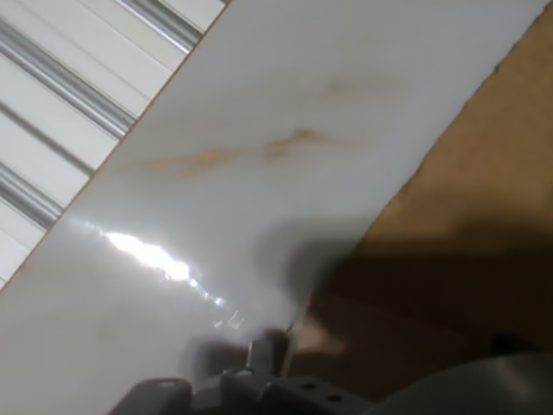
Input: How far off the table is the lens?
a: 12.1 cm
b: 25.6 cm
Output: b
